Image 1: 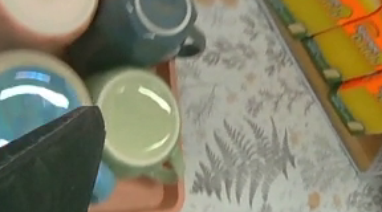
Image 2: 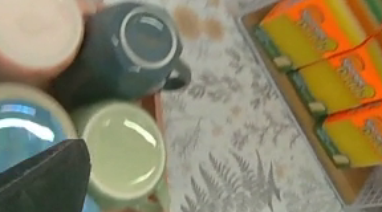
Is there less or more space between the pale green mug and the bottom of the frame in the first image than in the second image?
more

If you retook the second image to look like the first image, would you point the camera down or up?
down

